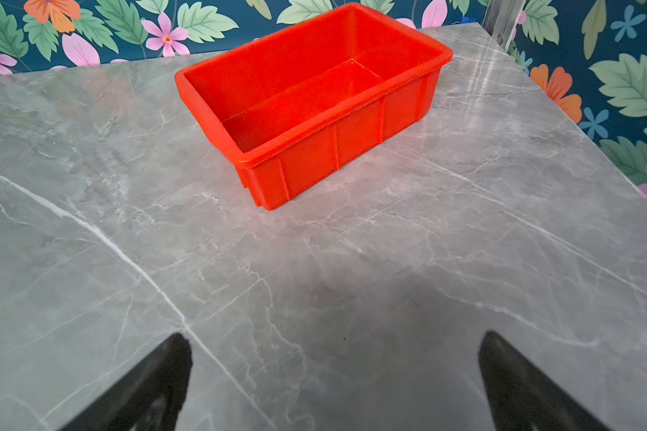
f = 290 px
I need the width of the bright red rectangular plastic bin at 307,95. Reply in plain English.
13.6 cm, roughly.

What distance separates the bright red rectangular plastic bin at 307,95 from the camera? Reply in plain English.
I'd say 30.7 cm.

